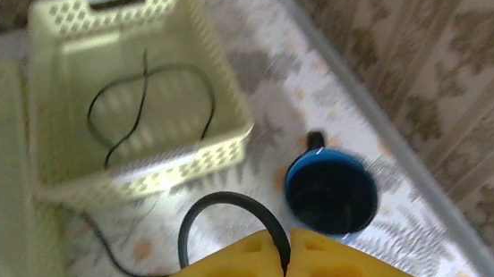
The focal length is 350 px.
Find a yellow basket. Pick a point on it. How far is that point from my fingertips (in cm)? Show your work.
Where the fingertips would meet: at (283, 248), depth ≈ 9.3 cm
Yellow basket: at (92, 37), depth ≈ 51.1 cm
Ahead = object depth − fingertip depth = 51.1 − 9.3 = 41.8 cm
Right of the fingertips ≈ -27.6 cm
Down from the fingertips ≈ -15.1 cm
Total distance = √(ahead² + right² + down²) = √(41.8² + (-27.6)² + (-15.1)²) = 52.3 cm
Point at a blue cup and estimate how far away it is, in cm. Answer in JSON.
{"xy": [331, 192], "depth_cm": 38.9}
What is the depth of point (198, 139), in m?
0.437
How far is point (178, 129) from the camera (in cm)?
44.5
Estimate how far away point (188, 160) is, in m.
0.341
